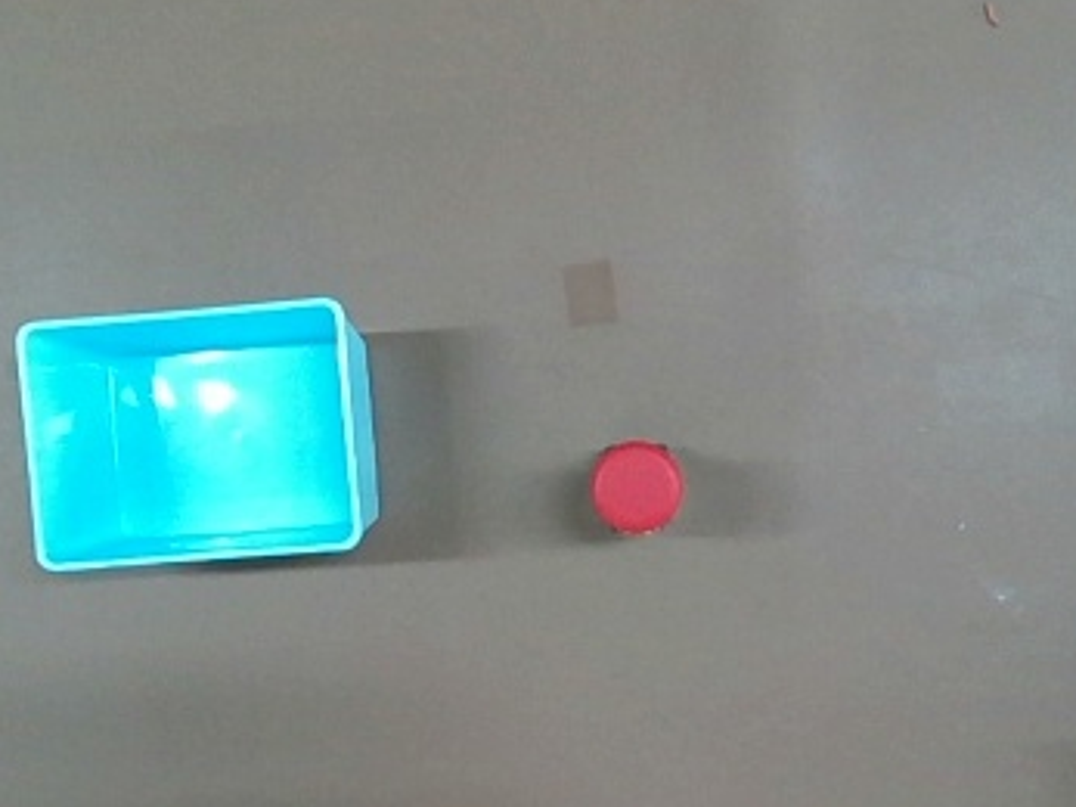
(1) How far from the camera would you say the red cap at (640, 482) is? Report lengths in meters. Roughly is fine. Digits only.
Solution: 0.51
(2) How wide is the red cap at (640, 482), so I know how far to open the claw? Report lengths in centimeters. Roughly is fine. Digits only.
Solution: 4
